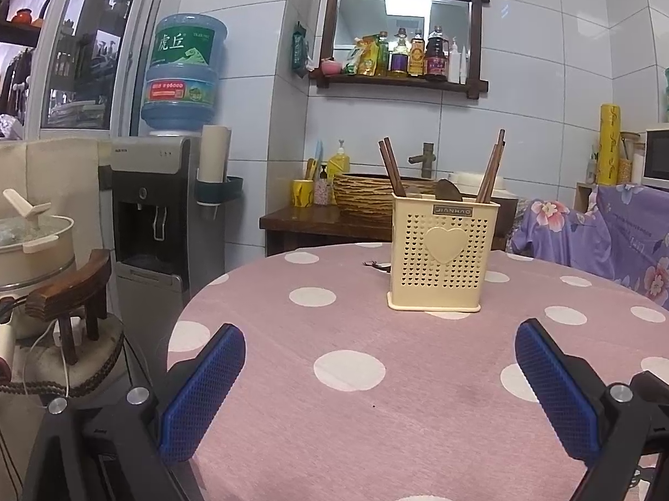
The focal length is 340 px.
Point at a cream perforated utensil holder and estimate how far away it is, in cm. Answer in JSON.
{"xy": [441, 242], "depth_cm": 43.5}
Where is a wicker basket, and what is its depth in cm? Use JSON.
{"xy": [362, 195], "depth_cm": 106.0}
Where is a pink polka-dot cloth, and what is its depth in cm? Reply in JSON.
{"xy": [371, 430], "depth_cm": 22.3}
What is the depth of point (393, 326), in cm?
40.2
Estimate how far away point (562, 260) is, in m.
0.93
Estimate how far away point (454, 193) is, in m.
0.47
